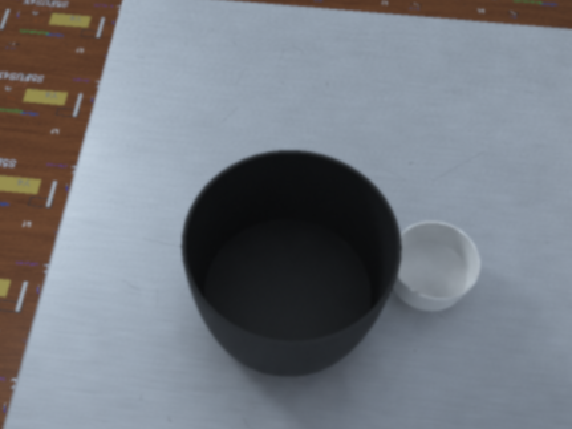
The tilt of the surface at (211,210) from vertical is 2°.
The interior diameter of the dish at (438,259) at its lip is 50 millimeters.
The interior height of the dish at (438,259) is 19 millimeters.
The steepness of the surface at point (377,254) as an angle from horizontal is 85°.
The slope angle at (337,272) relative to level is 0°.
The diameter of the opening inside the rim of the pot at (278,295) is 112 millimeters.
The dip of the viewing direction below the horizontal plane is 60°.
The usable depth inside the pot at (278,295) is 67 millimeters.
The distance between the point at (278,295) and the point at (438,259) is 104 millimeters.
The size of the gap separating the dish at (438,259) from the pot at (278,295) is 7 millimeters.
